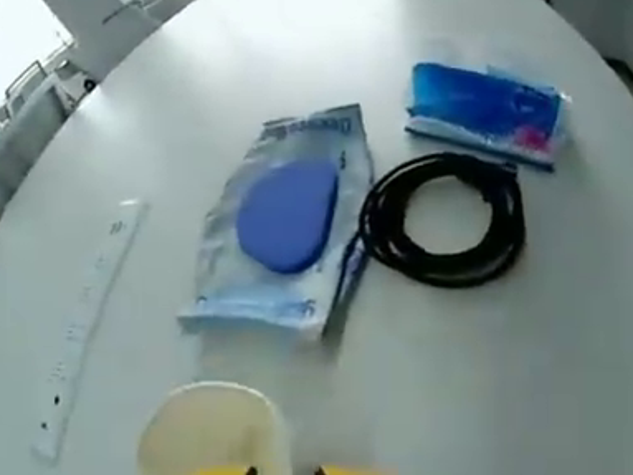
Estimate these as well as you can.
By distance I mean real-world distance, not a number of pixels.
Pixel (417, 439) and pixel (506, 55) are 40 cm apart.
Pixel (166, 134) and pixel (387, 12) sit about 38 cm from each other.
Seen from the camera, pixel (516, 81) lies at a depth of 24 cm.
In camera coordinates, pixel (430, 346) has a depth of 19 cm.
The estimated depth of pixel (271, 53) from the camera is 49 cm.
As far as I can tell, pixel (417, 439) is 17 cm from the camera.
